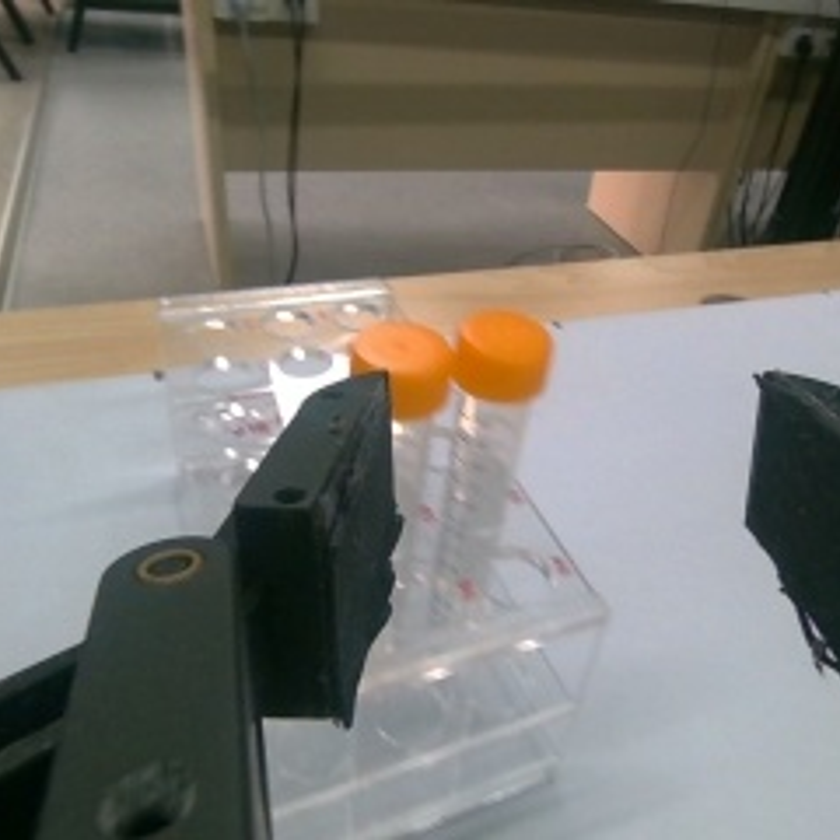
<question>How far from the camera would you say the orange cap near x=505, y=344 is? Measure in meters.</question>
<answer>0.158 meters.</answer>
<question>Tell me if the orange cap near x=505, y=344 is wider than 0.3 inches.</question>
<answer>Yep.</answer>
